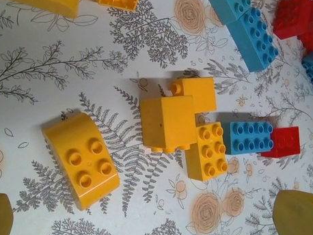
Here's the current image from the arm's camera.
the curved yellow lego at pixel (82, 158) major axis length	6 cm.
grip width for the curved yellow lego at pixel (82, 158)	3 cm.
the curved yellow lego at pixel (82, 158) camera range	17 cm.
